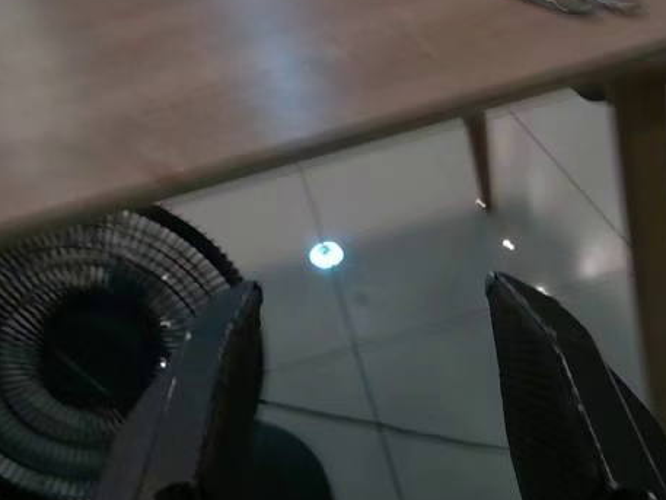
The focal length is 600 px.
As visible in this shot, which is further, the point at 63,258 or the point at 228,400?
the point at 63,258

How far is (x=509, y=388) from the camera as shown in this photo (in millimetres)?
97

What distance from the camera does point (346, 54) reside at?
344 millimetres

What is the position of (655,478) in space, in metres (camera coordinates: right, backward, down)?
(0.035, -0.068, 0.025)

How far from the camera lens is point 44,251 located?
0.558m

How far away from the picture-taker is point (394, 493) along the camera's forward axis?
3.031 ft

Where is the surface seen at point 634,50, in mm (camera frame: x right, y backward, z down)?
(147, -289, -97)

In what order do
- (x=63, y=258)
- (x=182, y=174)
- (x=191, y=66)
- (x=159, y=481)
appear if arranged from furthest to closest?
(x=63, y=258), (x=191, y=66), (x=182, y=174), (x=159, y=481)

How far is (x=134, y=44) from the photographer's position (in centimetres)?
43.1

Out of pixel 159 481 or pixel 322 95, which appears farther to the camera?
pixel 322 95

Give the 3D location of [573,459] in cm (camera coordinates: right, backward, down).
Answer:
(2.9, -7.4, 2.5)

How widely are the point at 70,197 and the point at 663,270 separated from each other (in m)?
0.531

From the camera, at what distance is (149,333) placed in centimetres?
58.3

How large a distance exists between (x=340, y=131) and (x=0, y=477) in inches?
19.24

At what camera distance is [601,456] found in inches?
2.74

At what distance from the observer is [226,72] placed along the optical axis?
365mm

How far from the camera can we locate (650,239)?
1.830ft

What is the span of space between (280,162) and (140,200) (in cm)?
7.4

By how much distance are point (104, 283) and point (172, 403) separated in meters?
0.531

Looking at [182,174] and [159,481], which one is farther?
[182,174]

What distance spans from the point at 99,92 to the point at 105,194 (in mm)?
119

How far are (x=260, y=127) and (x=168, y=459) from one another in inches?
10.08

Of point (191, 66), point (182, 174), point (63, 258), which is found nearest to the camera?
point (182, 174)
